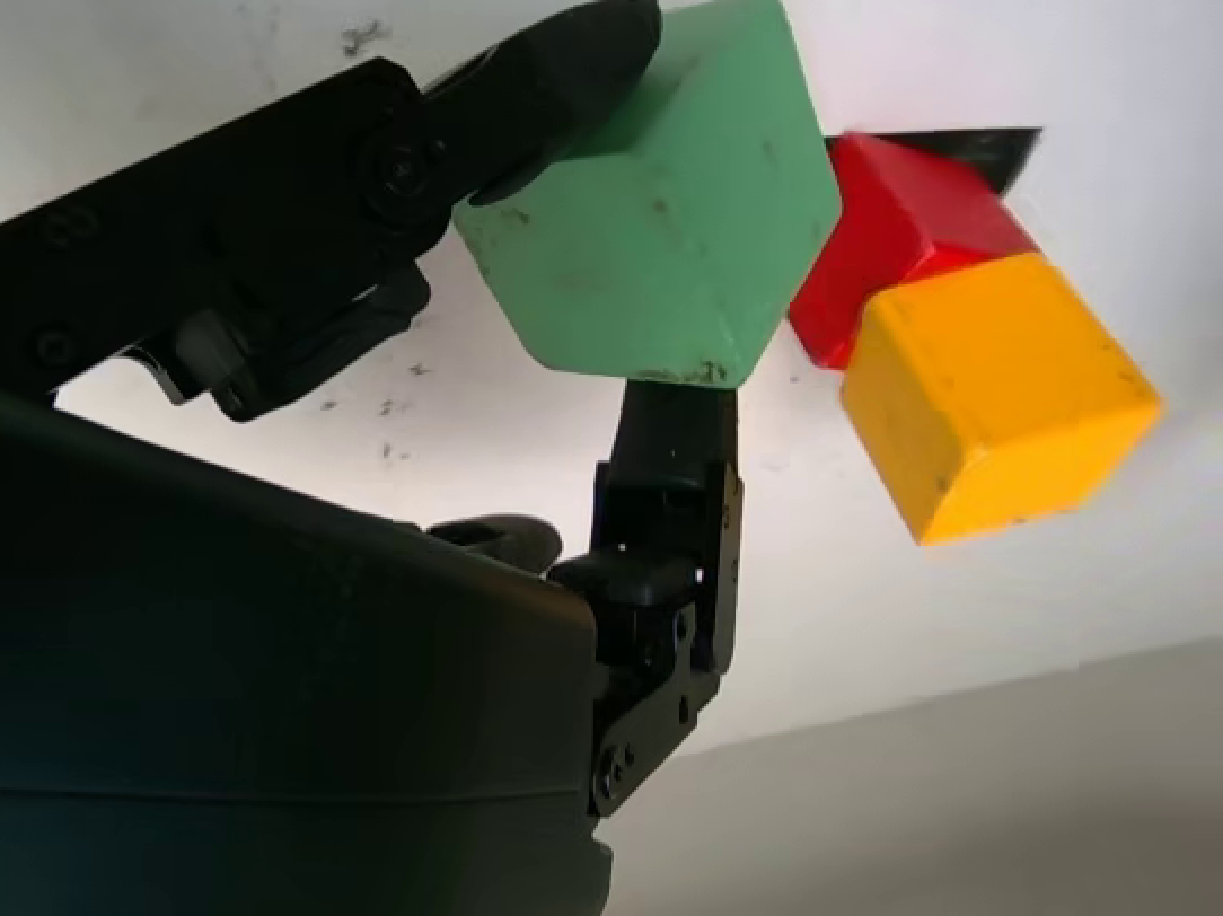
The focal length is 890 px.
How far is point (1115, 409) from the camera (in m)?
0.191
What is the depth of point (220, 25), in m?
0.180
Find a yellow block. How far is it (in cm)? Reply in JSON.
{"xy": [993, 402], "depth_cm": 19.5}
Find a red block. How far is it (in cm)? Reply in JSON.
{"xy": [919, 215], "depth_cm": 21.8}
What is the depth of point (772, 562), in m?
0.468
